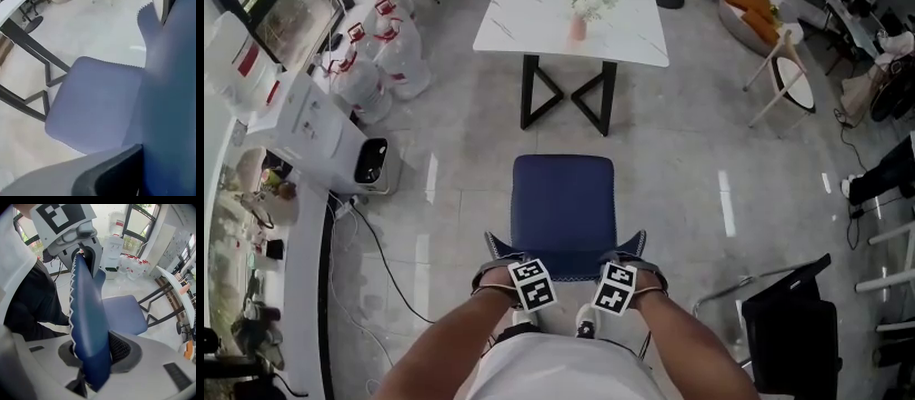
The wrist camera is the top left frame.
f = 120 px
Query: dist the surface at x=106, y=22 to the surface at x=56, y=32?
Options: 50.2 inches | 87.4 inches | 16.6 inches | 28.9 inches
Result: 28.9 inches
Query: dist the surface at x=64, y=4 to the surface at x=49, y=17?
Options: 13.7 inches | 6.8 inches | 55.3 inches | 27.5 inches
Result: 13.7 inches
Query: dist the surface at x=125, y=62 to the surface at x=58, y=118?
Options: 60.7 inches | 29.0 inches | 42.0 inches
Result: 29.0 inches
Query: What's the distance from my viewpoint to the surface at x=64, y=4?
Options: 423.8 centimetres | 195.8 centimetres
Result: 195.8 centimetres
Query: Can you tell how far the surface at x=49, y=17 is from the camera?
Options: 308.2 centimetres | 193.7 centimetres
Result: 193.7 centimetres
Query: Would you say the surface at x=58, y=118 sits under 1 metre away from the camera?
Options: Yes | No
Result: Yes
